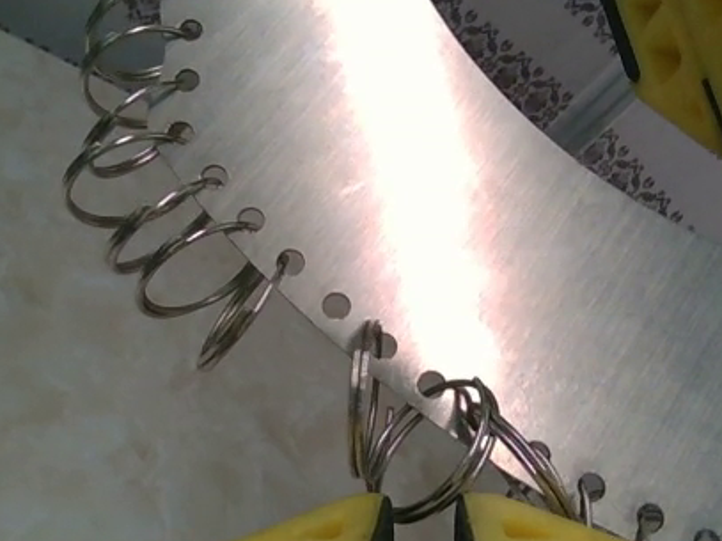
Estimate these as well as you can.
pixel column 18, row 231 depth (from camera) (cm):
44.5
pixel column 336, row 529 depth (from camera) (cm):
8.1
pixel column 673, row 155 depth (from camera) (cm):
75.5
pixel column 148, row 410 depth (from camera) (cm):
41.5
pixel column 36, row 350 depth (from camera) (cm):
39.5
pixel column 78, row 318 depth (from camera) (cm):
42.9
